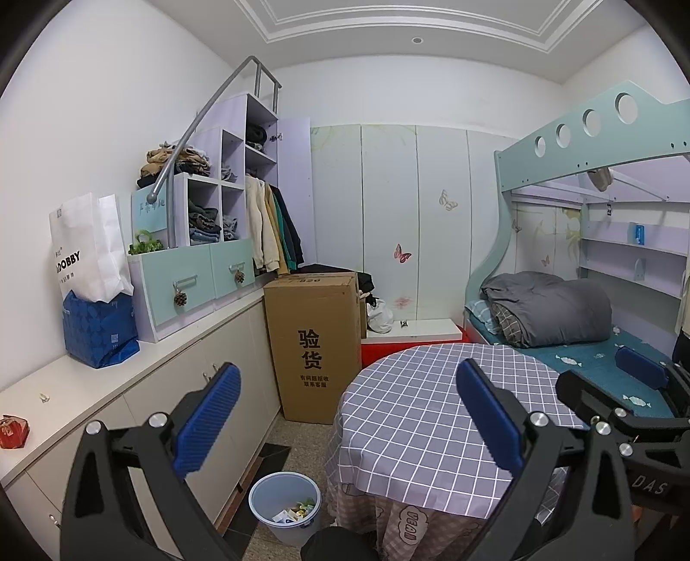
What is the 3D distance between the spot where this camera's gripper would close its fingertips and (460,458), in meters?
0.380

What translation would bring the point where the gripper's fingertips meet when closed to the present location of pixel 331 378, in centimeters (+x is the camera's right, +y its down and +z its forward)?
(-8.0, 43.5, 120.3)

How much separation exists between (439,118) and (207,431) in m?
2.179

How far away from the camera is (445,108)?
1.597 m

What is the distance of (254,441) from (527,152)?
7.155ft

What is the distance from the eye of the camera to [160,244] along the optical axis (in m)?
0.863

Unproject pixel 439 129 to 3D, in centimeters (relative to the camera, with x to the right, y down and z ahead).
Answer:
(69.0, -118.7, 163.4)

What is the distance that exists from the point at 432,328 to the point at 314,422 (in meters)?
1.001

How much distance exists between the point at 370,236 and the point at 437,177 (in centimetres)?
67.1

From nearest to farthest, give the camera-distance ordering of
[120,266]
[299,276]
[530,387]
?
[530,387] → [120,266] → [299,276]

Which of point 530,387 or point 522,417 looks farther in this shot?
point 530,387

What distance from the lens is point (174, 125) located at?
103.7 cm

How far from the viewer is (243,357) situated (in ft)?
3.562

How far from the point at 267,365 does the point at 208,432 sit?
1343 mm

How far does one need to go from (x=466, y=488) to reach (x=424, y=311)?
1.708m

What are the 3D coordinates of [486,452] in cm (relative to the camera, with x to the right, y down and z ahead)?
(23.9, 28.1, 34.4)

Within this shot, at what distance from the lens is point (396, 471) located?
13.34 inches

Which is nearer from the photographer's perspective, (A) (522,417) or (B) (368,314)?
(A) (522,417)

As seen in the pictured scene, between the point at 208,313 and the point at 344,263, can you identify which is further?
the point at 344,263

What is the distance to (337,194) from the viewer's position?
5.974 feet

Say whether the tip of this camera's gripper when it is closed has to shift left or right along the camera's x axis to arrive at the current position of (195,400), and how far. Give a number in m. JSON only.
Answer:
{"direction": "left", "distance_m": 0.056}

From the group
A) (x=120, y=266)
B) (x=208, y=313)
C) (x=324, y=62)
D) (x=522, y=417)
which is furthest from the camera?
(x=324, y=62)

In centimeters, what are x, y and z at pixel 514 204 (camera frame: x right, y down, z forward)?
(127.8, -64.2, 165.6)

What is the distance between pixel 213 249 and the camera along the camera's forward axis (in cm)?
102.2

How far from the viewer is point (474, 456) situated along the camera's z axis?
0.343 m

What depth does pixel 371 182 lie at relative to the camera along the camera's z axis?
5.838 feet

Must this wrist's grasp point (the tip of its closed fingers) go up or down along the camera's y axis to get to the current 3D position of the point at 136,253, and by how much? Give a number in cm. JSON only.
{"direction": "up", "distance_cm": 17.7}
